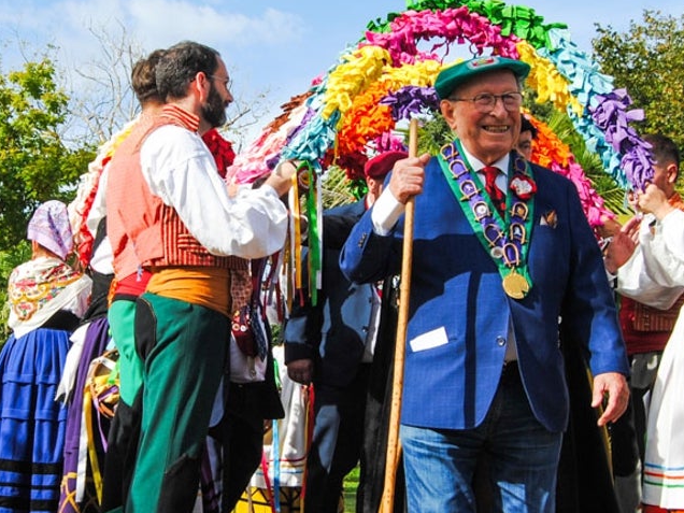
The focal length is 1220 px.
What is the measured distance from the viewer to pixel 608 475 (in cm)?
499

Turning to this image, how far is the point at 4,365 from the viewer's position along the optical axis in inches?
281

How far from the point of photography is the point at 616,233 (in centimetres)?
562

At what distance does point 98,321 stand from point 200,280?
185cm

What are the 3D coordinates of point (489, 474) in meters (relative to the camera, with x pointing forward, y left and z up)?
(4.13, -0.50, -0.75)

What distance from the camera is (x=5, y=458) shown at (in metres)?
6.90

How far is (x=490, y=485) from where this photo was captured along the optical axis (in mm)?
4135

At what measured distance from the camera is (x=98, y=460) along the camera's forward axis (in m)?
5.62

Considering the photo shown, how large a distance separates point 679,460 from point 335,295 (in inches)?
95.4

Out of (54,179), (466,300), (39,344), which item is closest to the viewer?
(466,300)

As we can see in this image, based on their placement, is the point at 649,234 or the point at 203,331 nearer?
the point at 203,331

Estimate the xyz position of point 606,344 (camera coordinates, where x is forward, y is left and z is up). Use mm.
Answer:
(4189, -909, -304)

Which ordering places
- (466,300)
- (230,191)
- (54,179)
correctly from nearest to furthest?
(466,300) < (230,191) < (54,179)

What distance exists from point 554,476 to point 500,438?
0.23 m

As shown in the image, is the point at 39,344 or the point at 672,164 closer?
the point at 672,164

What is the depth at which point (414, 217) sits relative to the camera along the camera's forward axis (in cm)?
418

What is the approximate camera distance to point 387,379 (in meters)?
5.14

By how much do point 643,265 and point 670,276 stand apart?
173 millimetres

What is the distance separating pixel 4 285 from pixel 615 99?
17254 millimetres

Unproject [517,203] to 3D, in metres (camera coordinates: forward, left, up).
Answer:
(4.20, -0.61, 0.18)

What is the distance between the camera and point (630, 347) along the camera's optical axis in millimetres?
5956

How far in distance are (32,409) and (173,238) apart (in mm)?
2782

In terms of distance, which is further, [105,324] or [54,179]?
[54,179]
